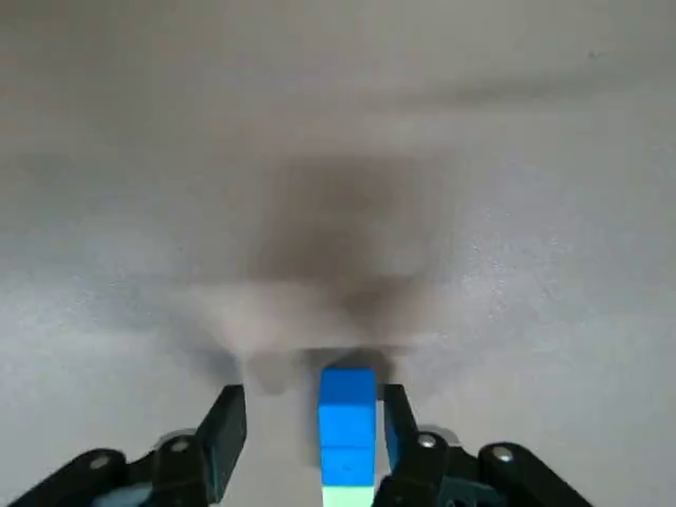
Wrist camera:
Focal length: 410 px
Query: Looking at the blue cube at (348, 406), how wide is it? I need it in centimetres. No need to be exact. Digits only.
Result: 2
